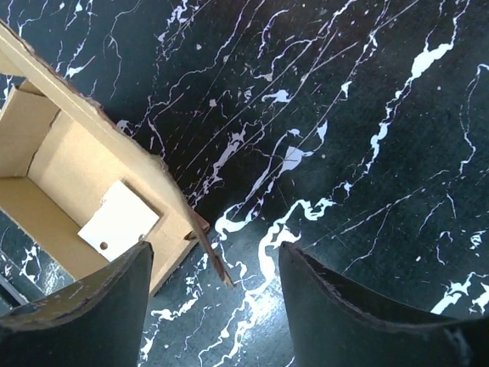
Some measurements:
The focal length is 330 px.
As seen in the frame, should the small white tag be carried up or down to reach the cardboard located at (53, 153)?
up
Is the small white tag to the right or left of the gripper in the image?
left
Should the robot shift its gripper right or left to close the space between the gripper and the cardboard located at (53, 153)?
left
